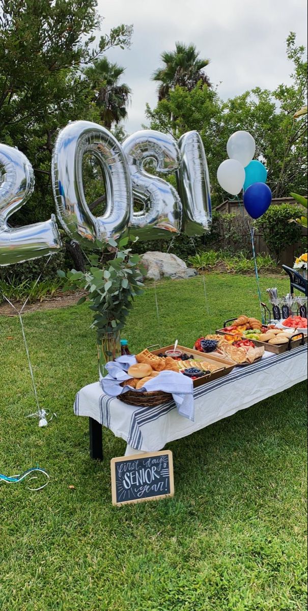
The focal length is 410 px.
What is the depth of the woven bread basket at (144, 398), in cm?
218.4
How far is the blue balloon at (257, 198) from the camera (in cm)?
427.0
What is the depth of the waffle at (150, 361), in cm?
248.4
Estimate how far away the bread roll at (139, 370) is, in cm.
231.4
